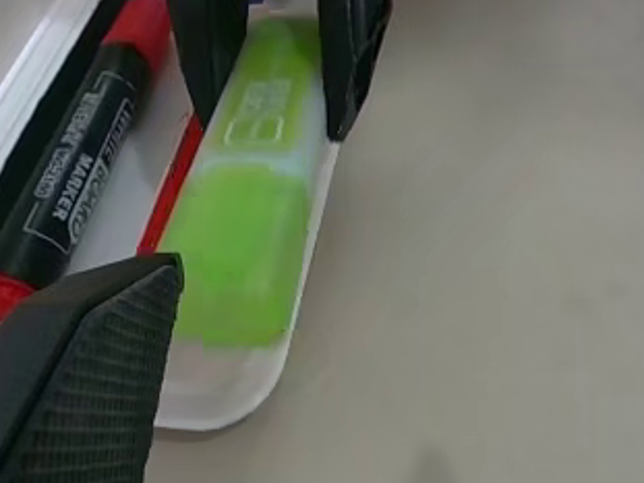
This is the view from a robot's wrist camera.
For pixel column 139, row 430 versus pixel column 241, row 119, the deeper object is pixel column 241, row 119.
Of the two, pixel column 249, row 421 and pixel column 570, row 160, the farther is pixel column 570, row 160.
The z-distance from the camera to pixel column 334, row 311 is 20.1 cm.
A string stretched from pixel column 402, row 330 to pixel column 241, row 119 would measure 6.3 cm.
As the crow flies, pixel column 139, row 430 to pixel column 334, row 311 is 11.3 cm.
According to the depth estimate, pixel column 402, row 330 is 19.5 cm from the camera.
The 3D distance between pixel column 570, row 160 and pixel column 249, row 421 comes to 11.0 cm.
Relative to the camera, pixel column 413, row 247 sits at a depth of 20.9 cm.
